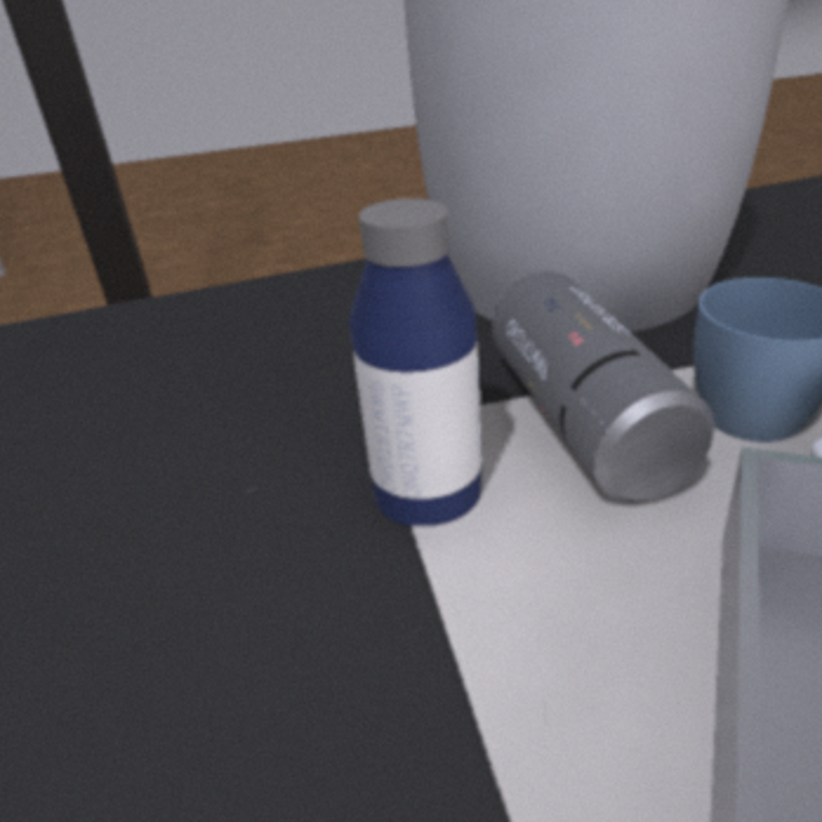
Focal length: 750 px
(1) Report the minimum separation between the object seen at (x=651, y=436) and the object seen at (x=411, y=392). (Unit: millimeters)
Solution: 36
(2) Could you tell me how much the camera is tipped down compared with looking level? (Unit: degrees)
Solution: 32
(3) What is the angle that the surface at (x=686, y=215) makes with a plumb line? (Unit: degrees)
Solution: 8
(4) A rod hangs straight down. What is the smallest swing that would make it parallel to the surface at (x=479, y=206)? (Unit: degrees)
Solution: 7
